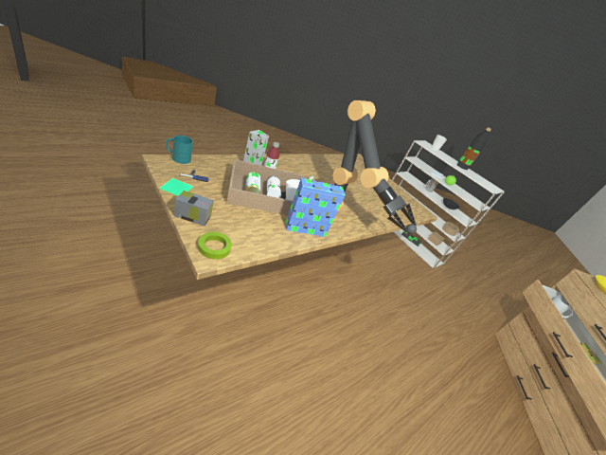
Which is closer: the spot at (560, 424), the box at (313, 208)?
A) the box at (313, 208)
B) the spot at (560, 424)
A)
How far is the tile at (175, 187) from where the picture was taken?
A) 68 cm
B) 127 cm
B)
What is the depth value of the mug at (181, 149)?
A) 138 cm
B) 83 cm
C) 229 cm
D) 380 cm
A)
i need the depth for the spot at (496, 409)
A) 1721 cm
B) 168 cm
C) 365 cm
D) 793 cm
B)
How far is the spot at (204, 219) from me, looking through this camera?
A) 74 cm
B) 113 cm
B)
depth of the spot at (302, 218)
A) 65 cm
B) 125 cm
B)
